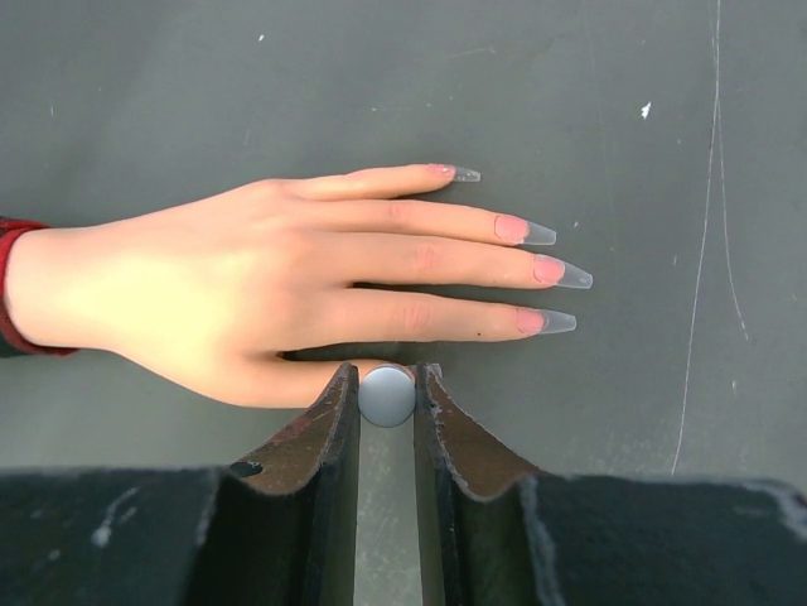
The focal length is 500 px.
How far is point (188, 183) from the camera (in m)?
0.219
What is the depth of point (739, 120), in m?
0.180
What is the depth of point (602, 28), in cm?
19.5
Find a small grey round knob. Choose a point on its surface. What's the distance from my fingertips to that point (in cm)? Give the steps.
Where the fingertips would meet: at (391, 374), depth: about 14.9 cm
Small grey round knob: at (387, 388), depth: about 12.7 cm
Ahead = object depth - fingertip depth = 12.7 - 14.9 = -2.2 cm
Right of the fingertips: about 0.0 cm
Down from the fingertips: about 0.1 cm
Distance = sqrt(ahead^2 + right^2 + down^2) = sqrt((-2.2)^2 + 0.0^2 + 0.1^2) = 2.2 cm
